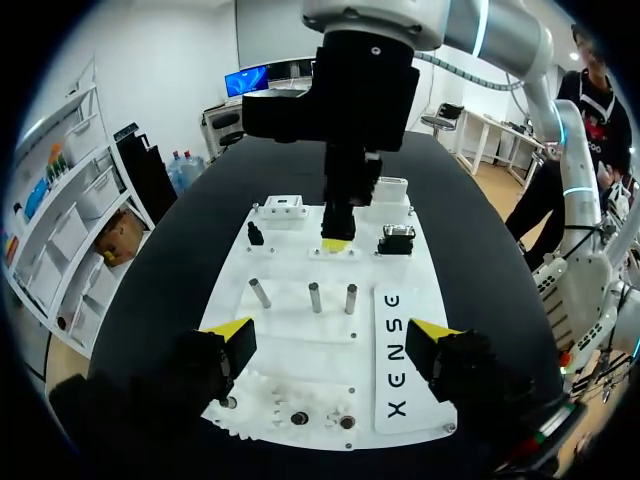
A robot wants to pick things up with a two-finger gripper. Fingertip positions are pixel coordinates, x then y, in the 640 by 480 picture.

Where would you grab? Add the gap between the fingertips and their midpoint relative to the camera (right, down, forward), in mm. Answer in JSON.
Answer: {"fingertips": [[250, 253], [265, 235]], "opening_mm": 32, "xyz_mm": [-85, 0, 242]}

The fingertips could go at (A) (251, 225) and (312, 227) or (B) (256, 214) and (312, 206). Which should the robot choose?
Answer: B

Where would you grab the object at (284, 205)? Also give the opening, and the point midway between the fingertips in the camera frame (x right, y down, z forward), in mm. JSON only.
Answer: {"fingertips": [[258, 211], [315, 210]], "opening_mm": 87, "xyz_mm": [-64, -50, 303]}

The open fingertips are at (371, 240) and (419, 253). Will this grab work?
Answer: Yes

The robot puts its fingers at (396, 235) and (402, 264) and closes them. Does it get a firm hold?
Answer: Yes

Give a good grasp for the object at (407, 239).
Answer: [[375, 232], [416, 266]]

